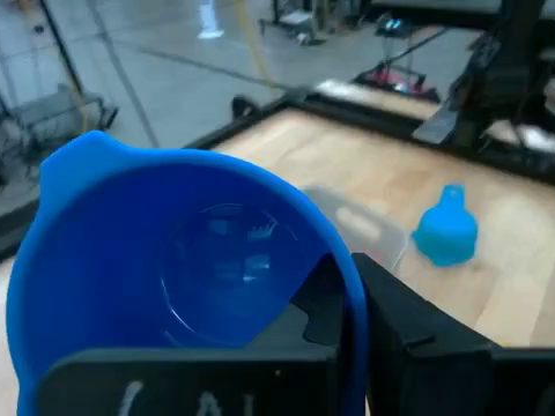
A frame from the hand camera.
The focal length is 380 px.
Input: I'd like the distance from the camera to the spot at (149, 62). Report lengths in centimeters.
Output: About 401.0 cm.
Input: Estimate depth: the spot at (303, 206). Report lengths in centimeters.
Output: About 8.7 cm.
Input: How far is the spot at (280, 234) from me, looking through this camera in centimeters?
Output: About 13.3 cm.
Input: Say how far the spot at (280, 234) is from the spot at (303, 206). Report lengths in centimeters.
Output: About 4.7 cm.
